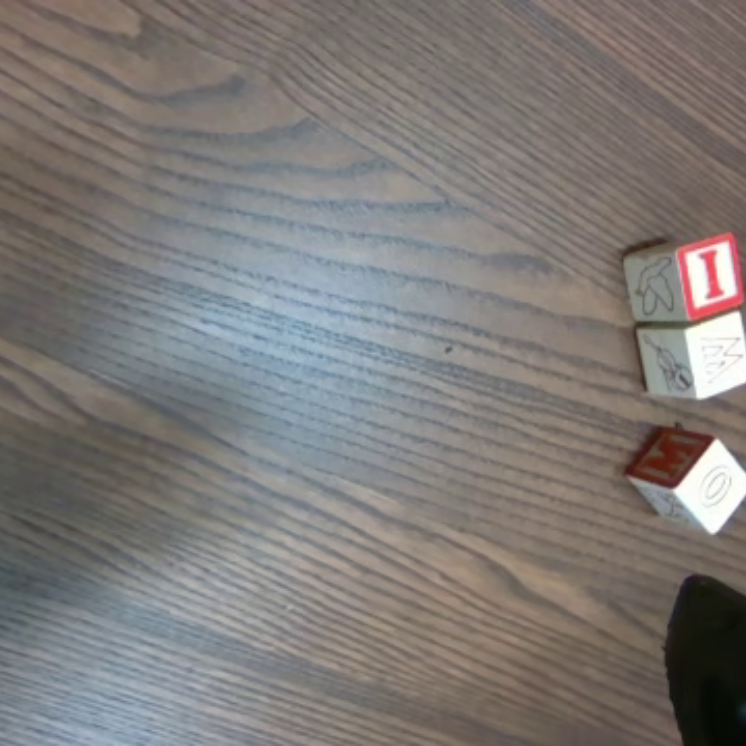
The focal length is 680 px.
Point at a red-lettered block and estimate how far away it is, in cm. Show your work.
Location: (686, 475)
Opposite edges: (661, 514), (719, 442)
Span in the image = sqrt((719 - 661)**2 + (514 - 442)**2) = 92 px
Real span ~ 4.0 cm
Distance from the camera = focal length * real span / span in the image = 680 * 4.0 / 92 = 29.6 cm
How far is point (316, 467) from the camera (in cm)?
26.3
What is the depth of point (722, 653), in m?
0.076
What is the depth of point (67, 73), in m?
0.230
